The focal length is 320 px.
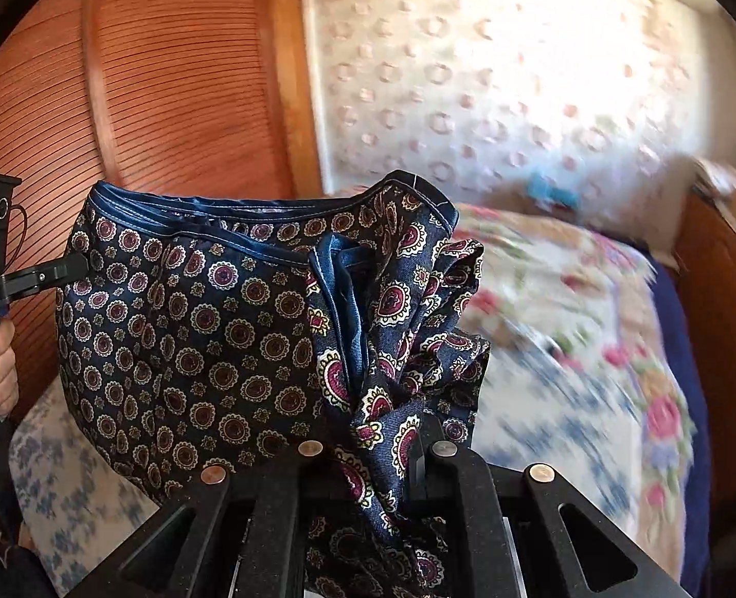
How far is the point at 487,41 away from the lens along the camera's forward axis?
120.7 centimetres

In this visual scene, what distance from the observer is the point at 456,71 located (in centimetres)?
140.1

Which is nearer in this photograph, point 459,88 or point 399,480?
point 399,480

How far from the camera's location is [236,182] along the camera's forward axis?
107.2 centimetres

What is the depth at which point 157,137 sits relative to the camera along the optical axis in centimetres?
72.3

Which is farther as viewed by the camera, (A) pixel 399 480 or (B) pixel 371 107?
(B) pixel 371 107

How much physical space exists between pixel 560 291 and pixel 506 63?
132.8cm

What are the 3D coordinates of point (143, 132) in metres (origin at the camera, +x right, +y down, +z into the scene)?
(-0.662, -0.491, 0.675)

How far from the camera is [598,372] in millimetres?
549

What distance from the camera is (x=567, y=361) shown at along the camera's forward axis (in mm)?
584

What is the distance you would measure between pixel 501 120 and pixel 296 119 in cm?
126.0

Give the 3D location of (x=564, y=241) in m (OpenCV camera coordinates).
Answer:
(0.702, -0.213, 0.988)

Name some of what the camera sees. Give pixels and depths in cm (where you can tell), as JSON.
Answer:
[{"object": "blue waistband", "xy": [136, 211]}, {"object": "slatted wooden door", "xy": [172, 84], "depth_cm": 68.7}, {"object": "patterned shorts", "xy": [187, 326]}]

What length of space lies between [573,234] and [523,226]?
8.00 inches

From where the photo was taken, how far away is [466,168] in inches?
67.78

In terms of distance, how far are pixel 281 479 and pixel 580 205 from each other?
6.238ft

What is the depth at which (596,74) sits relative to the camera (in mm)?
996
